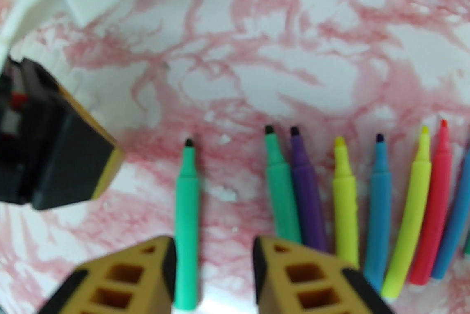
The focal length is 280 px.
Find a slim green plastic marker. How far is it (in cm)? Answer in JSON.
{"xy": [277, 172], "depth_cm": 15.7}
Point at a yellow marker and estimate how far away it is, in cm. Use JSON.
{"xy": [421, 166], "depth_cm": 13.3}
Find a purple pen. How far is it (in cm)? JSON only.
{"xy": [303, 172], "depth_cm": 15.3}
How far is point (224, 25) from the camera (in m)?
0.206
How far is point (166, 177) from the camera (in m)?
0.184
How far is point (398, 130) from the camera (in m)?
0.155
